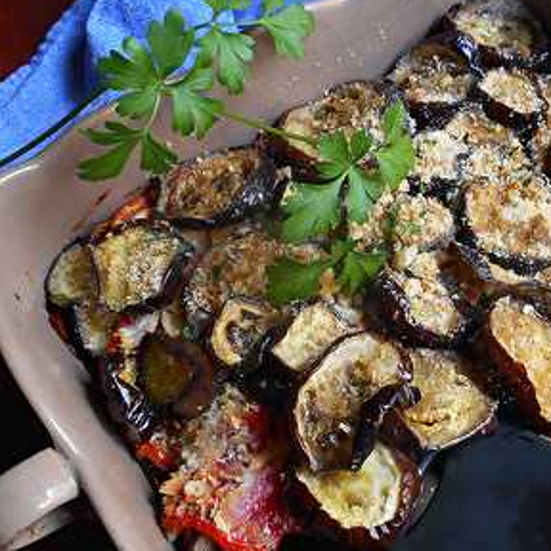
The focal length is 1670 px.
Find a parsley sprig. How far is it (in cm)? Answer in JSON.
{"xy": [341, 207], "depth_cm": 59.0}
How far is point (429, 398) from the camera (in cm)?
57.9
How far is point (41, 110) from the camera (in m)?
0.66
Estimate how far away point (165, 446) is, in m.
0.58
